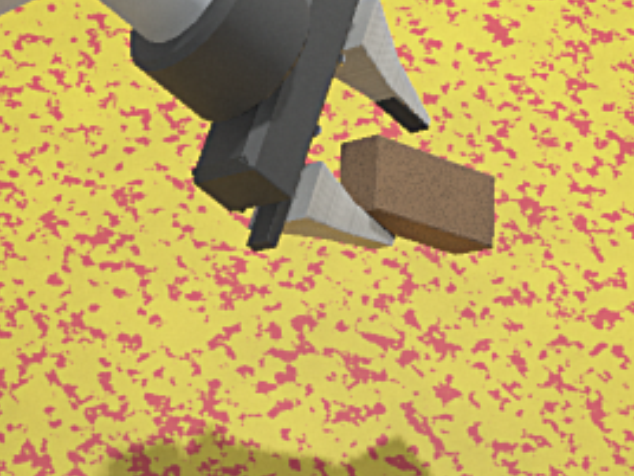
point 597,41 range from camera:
109.3cm
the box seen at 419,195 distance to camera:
81.9cm
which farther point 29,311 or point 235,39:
point 29,311
